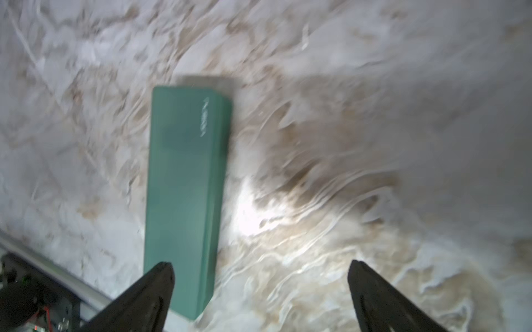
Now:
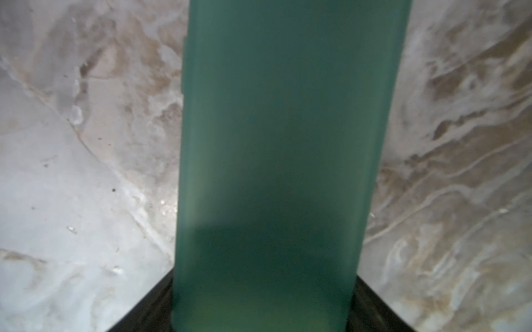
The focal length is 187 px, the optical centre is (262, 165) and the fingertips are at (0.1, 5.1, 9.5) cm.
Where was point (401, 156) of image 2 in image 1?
[245, 234]
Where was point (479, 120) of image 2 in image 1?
[279, 221]
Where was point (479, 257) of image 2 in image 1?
[291, 295]
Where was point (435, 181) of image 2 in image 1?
[263, 249]
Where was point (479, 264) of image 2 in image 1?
[291, 299]
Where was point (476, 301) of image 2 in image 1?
[293, 322]
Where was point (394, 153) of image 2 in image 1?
[242, 232]
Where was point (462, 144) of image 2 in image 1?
[273, 232]
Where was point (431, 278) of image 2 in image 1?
[267, 302]
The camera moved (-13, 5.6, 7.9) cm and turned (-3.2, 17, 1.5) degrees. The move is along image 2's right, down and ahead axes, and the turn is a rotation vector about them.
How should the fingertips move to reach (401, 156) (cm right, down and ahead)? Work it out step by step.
Match in image 1: (245, 234)
Lens distortion: small
With the camera's turn undone = (245, 234) rotated by (3.2, -17, -1.5) degrees = (189, 228)
Disparity in x = 189 - 401 = -212 px
Pixels from centre = 189 - 262 = -73 px
Depth = (focal length × move right - pixels from centre × move ahead) / disparity = (187 × (-13) - (-73) × 7.9) / (-212) = (-2431 - (-576.7)) / (-212) = -1854.3 / (-212) = 8.7 cm
Right of the camera = (x - centre x) × depth / focal length = (401 - 262) × 8.7 / 187 = 6.5 cm
Down from the camera = (y - centre y) × depth / focal length = (156 - 165) × 8.7 / 187 = -0.4 cm
Offset = (right, down, depth) - fingertips = (6.5, -0.4, 8.7) - (0.1, 5.1, 9.5) = (6.4, -5.5, -0.8) cm
If I closed now, would that point be between the fingertips? no
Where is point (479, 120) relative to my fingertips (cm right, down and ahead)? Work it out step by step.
Match in image 1: (279, 221)
Lens distortion: small
With the camera's turn undone = (279, 221) rotated by (3.2, -17, -1.5) degrees = (224, 211)
Disparity in x = 224 - 479 = -255 px
Pixels from centre = 224 - 262 = -38 px
Depth = (focal length × move right - pixels from centre × move ahead) / disparity = (187 × (-13) - (-38) × 7.9) / (-255) = (-2431 - (-300.2)) / (-255) = -2130.8 / (-255) = 8.4 cm
Right of the camera = (x - centre x) × depth / focal length = (479 - 262) × 8.4 / 187 = 9.7 cm
Down from the camera = (y - centre y) × depth / focal length = (120 - 165) × 8.4 / 187 = -2.0 cm
Offset = (right, down, depth) - fingertips = (9.7, -2.0, 8.4) - (0.1, 5.1, 9.5) = (9.6, -7.1, -1.1) cm
If I closed now, would that point be between the fingertips? no
